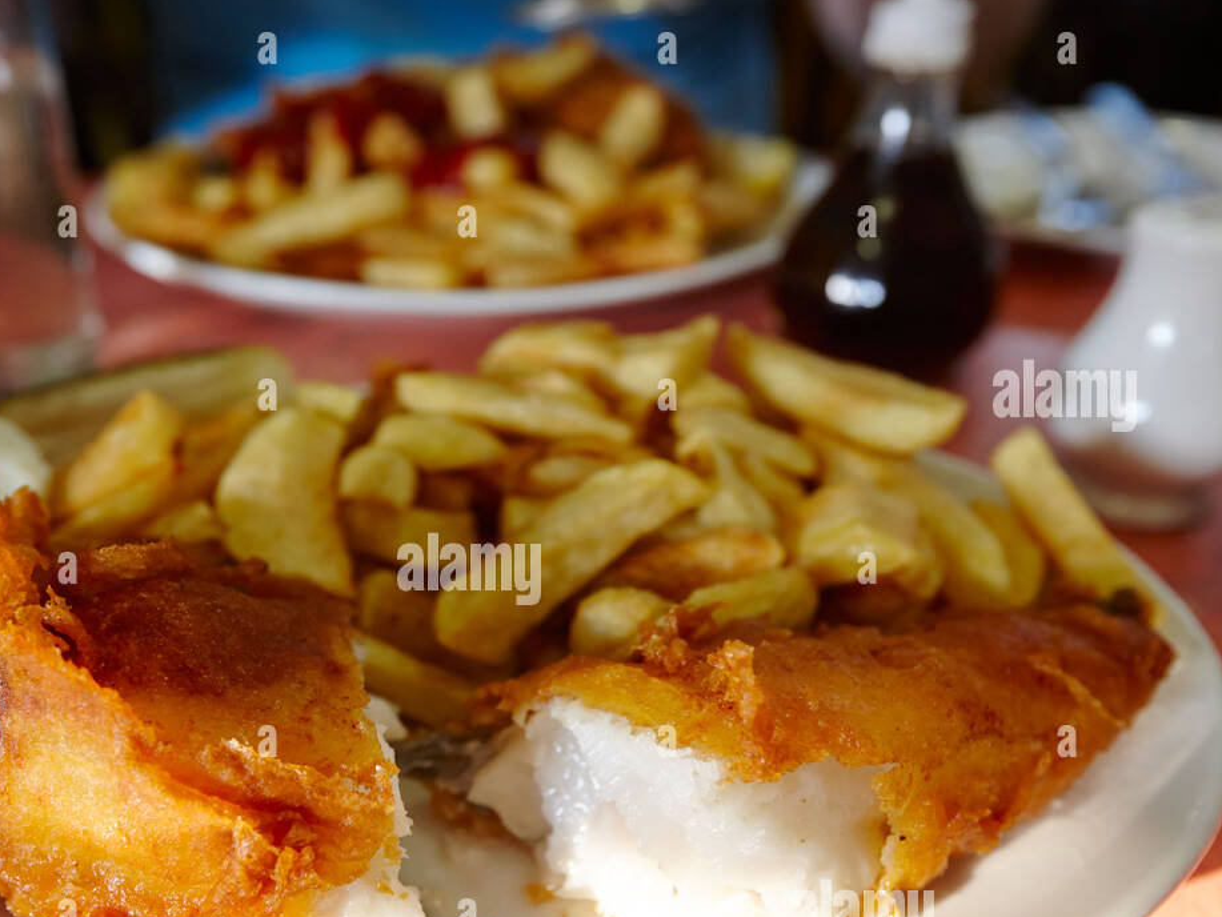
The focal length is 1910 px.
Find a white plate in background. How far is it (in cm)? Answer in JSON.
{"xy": [459, 296], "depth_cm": 61.9}
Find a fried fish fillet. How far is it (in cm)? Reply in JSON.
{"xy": [802, 767], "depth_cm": 36.8}
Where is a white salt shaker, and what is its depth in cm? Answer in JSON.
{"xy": [1169, 364], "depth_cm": 51.6}
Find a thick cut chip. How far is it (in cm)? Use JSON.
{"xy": [565, 553], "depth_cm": 41.6}
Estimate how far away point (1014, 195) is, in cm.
72.2
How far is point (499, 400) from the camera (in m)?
0.443
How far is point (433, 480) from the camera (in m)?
0.446
